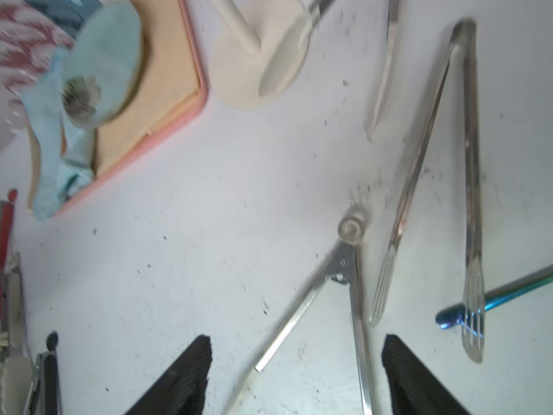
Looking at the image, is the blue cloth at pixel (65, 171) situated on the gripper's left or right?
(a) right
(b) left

b

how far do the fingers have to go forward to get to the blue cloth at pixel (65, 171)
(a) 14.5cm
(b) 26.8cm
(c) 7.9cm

b

